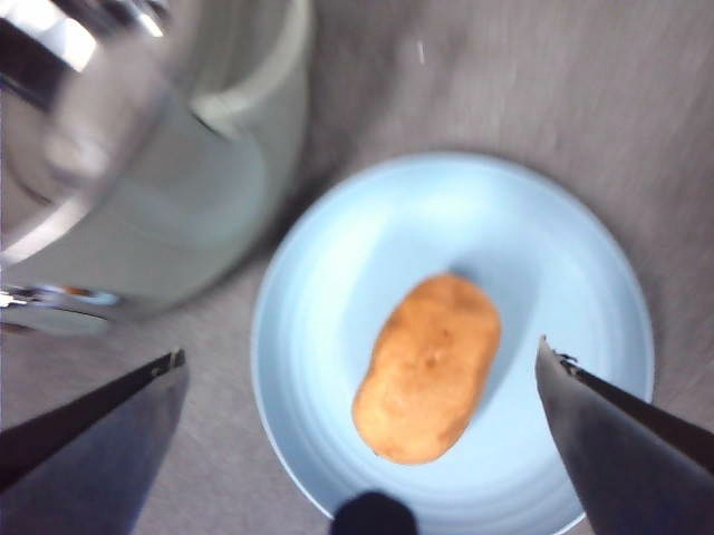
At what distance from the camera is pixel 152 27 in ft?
1.030

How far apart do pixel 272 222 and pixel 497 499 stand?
199mm

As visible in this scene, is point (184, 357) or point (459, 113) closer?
point (184, 357)

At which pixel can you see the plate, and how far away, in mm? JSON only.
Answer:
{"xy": [336, 280], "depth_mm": 291}

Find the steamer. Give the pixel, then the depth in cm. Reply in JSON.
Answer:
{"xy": [224, 167], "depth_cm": 22.6}

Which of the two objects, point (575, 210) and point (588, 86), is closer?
point (575, 210)

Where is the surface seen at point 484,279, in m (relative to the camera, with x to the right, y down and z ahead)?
(0.066, 0.007, 0.279)

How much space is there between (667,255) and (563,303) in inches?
2.36

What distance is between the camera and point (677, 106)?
27.7cm

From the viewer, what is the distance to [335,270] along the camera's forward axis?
0.291m

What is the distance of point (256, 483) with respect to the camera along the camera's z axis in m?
0.290

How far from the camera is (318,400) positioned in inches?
11.24

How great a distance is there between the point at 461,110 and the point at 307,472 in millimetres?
223

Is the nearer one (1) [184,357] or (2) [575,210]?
(1) [184,357]

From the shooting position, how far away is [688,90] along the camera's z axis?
0.277 metres

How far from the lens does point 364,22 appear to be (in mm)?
321

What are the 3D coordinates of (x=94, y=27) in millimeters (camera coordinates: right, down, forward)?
(-168, -148, 313)

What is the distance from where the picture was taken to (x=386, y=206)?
0.938ft

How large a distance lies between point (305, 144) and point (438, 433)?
0.623 feet

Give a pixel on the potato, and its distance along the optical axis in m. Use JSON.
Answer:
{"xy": [430, 369], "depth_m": 0.228}
